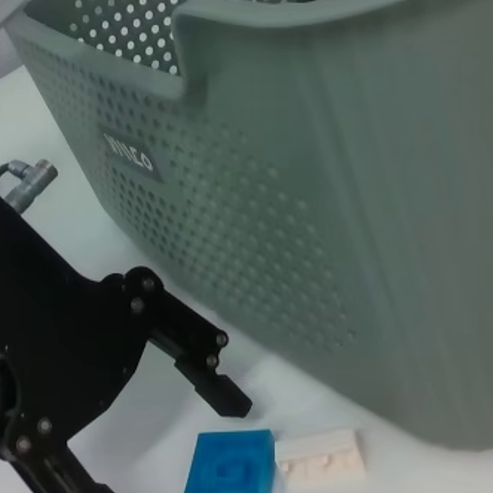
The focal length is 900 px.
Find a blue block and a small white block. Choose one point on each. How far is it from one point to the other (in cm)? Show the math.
Blue block: pixel (232, 462), depth ≈ 35.9 cm
Small white block: pixel (318, 458), depth ≈ 34.5 cm
Gap in the image plane ≈ 3.2 cm
Depth gap = 35.9 - 34.5 = 1.4 cm
Straight-line distance = sqrt(gap in the image plane^2 + depth gap^2) = sqrt(3.2^2 + 1.4^2) = 3.5 cm
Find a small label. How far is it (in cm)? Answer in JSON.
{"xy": [134, 153], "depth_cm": 39.3}
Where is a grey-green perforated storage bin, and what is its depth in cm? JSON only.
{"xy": [374, 172], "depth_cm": 25.3}
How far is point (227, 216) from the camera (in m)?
0.345
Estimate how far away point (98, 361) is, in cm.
32.3
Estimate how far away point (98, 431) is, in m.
0.416
